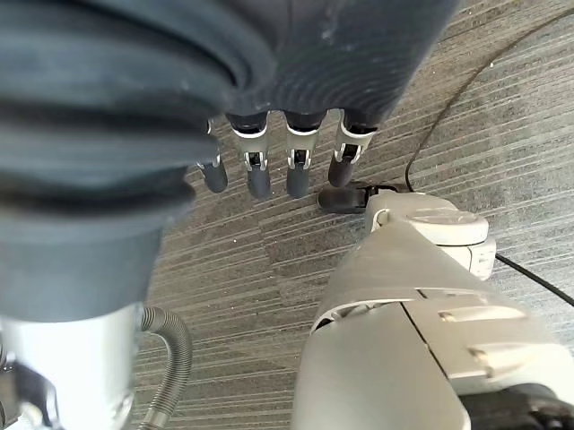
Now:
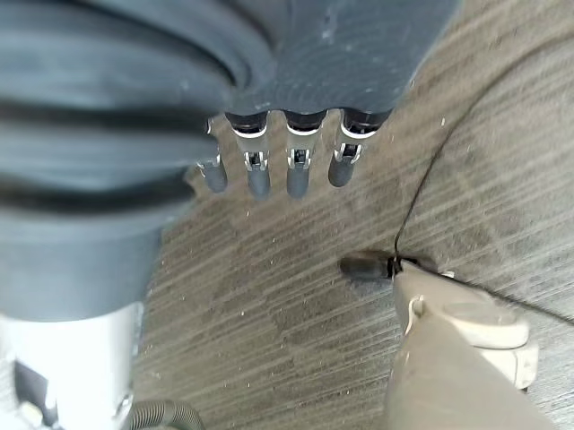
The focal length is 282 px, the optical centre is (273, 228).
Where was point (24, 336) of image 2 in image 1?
on the gripper
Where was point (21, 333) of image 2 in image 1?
on the gripper
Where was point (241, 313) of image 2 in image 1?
[233, 240]
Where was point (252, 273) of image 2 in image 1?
[250, 201]
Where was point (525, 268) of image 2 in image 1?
[528, 233]
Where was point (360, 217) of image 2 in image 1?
[378, 157]
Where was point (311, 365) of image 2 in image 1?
[297, 297]
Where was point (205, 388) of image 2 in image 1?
[188, 306]
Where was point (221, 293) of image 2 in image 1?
[214, 217]
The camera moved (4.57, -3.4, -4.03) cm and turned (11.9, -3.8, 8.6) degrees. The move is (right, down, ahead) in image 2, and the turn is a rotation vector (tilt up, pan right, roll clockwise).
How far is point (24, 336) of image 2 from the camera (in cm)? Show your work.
Match in image 1: it moves with the camera, so can't triangulate
Depth by eye ≈ 6.0 cm
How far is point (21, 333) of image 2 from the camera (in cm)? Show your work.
Match in image 1: it moves with the camera, so can't triangulate
Depth by eye ≈ 6.0 cm
